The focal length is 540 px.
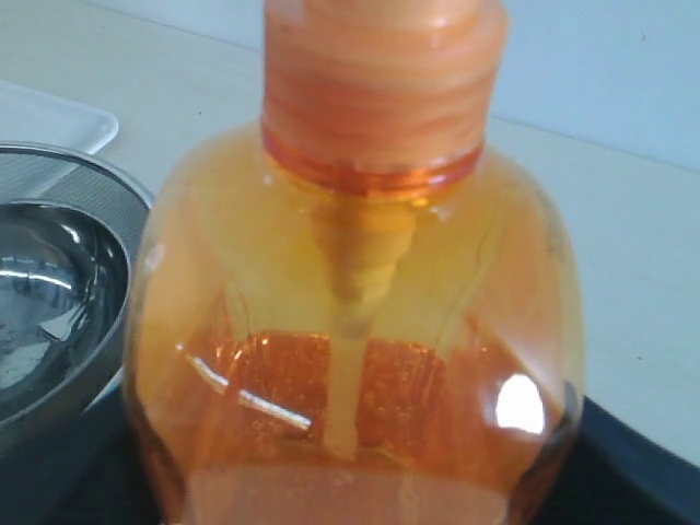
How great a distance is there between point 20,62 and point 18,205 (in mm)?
347

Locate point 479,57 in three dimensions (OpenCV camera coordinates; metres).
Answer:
(0.118, -0.166, 0.492)

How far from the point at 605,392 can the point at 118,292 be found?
267mm

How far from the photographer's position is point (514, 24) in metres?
0.463

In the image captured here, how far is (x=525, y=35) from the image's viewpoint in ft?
1.527

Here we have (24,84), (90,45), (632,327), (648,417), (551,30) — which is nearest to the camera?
(648,417)

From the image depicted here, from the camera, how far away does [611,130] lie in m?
0.492

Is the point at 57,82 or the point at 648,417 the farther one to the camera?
the point at 57,82

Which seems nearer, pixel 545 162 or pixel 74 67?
pixel 545 162

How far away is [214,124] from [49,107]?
0.142 metres

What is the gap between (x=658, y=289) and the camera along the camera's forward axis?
1.234 ft

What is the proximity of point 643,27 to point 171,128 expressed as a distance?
1.298 ft

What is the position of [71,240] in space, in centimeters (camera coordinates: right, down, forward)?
(-13.6, 0.0, 26.7)

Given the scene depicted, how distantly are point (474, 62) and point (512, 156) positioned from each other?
0.093m

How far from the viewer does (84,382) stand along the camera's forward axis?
211 millimetres

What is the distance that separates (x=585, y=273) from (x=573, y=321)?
4.9 cm

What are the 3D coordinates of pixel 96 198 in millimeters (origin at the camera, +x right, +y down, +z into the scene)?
(-135, -22, 290)

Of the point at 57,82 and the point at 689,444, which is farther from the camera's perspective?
the point at 57,82

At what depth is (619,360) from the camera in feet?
1.080

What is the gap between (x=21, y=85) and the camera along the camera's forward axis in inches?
19.85

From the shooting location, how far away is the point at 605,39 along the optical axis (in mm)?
442

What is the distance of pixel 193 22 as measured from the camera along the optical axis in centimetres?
59.6

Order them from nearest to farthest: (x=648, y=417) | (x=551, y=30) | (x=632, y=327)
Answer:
(x=648, y=417)
(x=632, y=327)
(x=551, y=30)
